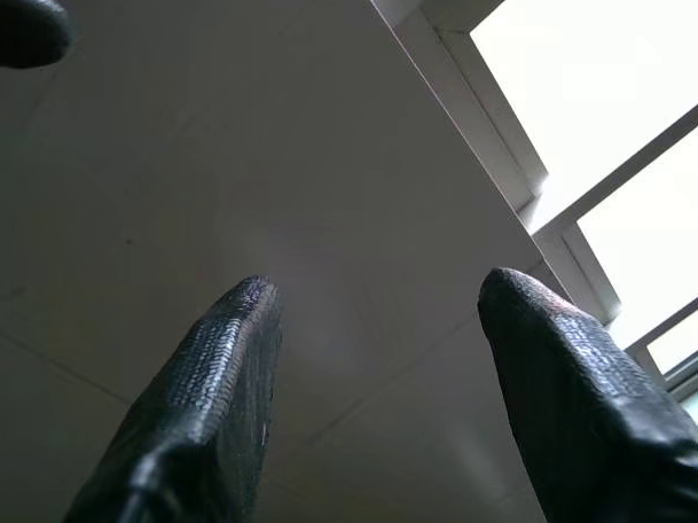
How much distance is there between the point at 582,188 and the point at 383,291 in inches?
7.85

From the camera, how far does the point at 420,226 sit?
275 mm

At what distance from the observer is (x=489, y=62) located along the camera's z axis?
1.112ft

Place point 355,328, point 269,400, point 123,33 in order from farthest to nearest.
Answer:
point 355,328, point 123,33, point 269,400

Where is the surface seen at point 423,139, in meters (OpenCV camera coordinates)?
(0.040, -0.066, 0.251)

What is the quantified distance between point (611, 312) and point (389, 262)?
309 millimetres

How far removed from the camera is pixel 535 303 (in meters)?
0.079

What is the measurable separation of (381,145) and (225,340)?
0.196 metres

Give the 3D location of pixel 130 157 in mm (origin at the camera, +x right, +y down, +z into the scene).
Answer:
(-106, -50, 222)

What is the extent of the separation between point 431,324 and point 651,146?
0.222 m

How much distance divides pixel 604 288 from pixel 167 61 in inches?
16.83

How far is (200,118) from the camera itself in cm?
22.2

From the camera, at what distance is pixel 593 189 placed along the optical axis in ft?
1.187

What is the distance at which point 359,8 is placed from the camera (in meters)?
0.216

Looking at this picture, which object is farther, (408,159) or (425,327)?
(425,327)

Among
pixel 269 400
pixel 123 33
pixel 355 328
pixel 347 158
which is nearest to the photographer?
pixel 269 400

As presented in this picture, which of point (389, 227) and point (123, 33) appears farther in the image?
point (389, 227)

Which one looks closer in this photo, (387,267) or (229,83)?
(229,83)

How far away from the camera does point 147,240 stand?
0.241 meters

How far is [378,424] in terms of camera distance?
338 millimetres

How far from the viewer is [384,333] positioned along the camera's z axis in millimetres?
304

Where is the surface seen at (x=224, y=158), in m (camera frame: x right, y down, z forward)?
(-0.063, -0.052, 0.233)

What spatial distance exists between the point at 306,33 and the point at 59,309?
0.631ft
